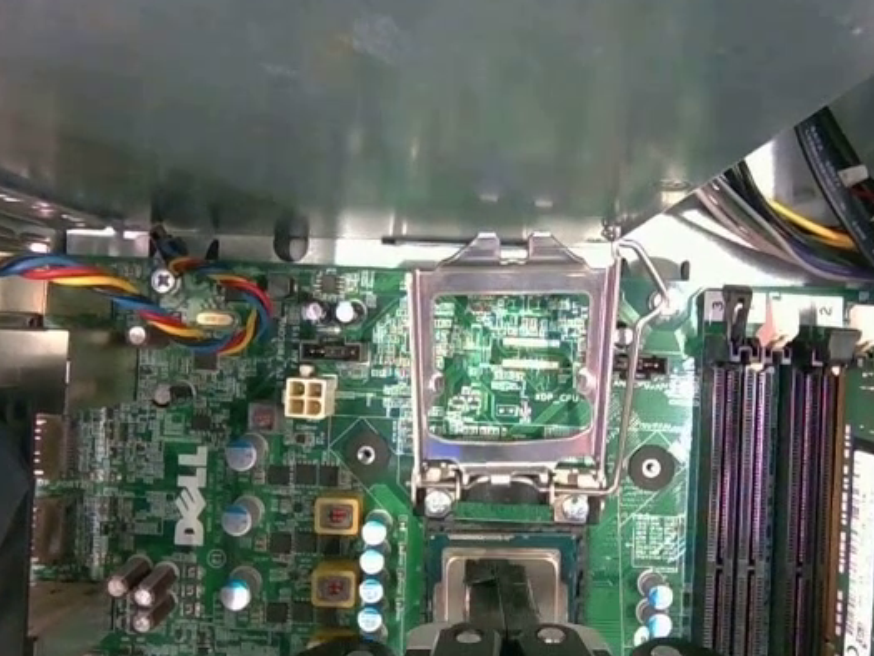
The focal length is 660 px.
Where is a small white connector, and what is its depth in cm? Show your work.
Position in the image: (868, 322)
Opposite edges: (867, 305), (867, 350)
Apparent size = 350 - 305 = 45 px
True size ≈ 1.1 cm
Distance = focal length * true size / apparent size = 660 * 1.1 / 45 = 16.1 cm
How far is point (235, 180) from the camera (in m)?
0.116
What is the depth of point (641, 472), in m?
0.172
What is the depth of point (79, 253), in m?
0.181
